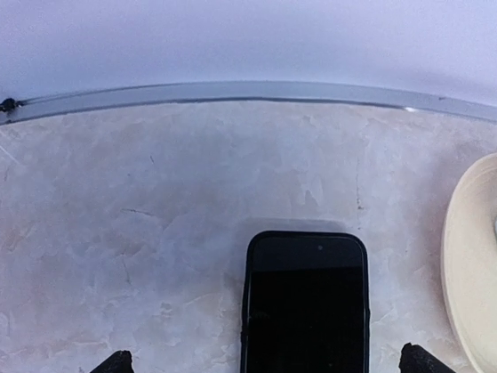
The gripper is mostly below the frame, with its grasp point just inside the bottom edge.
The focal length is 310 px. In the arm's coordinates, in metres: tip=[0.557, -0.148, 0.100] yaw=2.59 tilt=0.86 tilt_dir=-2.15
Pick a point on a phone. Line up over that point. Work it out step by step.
Phone: at (304, 336)
Going straight down, the gripper lands at: (262, 357)
Error right in the image ≈ 0.024 m
Error up in the image ≈ 0.012 m
Image right, in the arm's axes = (cos(yaw), sin(yaw)) = (cos(2.59), sin(2.59)) = (-0.852, 0.524)
Image up, in the arm's axes = (-sin(yaw), cos(yaw)) = (-0.524, -0.852)
Move = error right × image right + error up × image up = 0.024 × (-0.852, 0.524) + 0.012 × (-0.524, -0.852) = (-0.027, 0.002) m
New position = tip + move = (0.557, -0.148) + (-0.027, 0.002) = (0.530, -0.146) m
Length of the move = √((-0.027)² + 0.002²) = 0.027 m
Lined up to begin with (within 0.02 m)? 0.027 ≥ 0.02, so no
